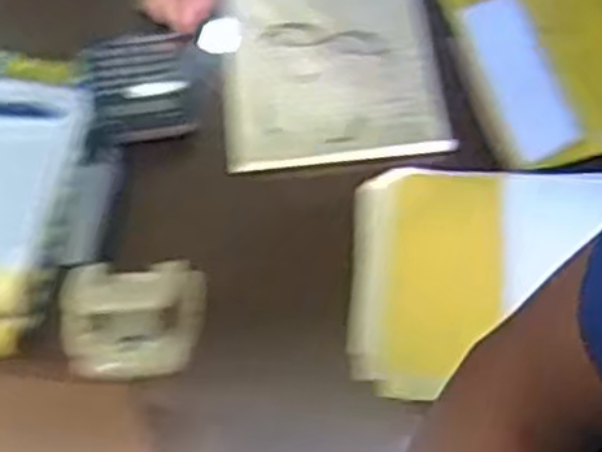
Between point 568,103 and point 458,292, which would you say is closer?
point 458,292

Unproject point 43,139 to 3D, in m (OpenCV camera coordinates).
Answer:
(-0.255, -0.086, 0.949)

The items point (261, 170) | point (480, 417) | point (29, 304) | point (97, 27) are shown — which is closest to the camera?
point (480, 417)

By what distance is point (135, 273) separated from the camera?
86.5cm

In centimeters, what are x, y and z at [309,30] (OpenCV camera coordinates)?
(0.9, -20.8, 101.4)

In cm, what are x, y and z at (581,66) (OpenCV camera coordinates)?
(29.9, -16.9, 101.1)

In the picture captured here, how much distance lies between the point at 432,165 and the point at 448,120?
6.0 cm

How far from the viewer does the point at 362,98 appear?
1001 mm

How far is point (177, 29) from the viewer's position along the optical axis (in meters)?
1.054

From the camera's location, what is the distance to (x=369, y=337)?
850 mm

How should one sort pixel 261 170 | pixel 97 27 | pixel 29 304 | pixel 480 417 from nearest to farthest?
pixel 480 417, pixel 29 304, pixel 261 170, pixel 97 27

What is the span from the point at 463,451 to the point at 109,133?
618mm

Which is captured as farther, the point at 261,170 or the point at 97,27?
the point at 97,27

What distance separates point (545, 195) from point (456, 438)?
542mm

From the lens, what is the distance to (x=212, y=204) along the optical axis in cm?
93.0

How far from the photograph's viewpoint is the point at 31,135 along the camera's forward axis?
3.120 feet

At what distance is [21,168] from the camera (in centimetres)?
92.7

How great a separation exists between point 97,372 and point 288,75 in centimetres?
37.0

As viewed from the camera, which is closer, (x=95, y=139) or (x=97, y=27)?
(x=95, y=139)

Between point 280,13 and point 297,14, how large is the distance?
0.066ft

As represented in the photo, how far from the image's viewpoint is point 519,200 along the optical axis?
0.920m

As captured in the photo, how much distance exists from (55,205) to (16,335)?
0.428ft

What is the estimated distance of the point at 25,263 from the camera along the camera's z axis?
873 mm
